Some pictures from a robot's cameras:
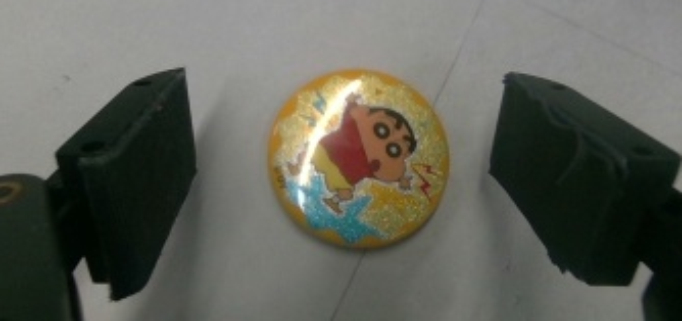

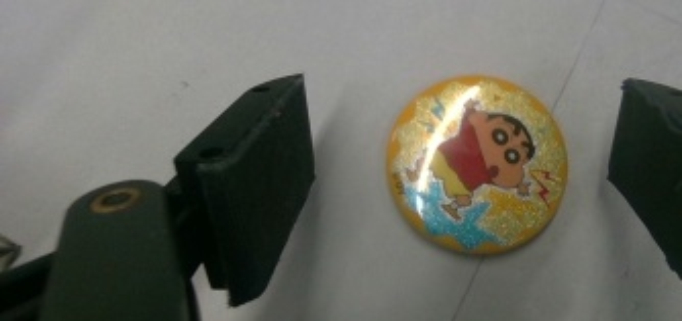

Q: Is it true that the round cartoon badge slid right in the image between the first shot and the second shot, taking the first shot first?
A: Yes
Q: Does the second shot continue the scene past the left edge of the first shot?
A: Yes
